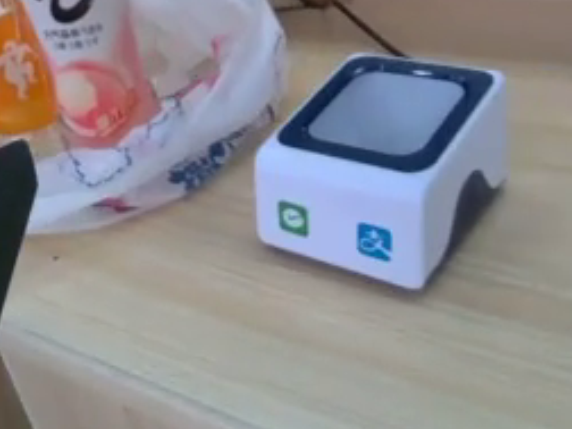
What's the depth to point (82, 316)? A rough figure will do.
Roughly 15 inches from the viewpoint.
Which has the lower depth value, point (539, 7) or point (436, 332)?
Going with point (436, 332).
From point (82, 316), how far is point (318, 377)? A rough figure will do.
It comes to 5 inches.
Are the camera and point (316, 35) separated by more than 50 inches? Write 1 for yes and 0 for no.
0
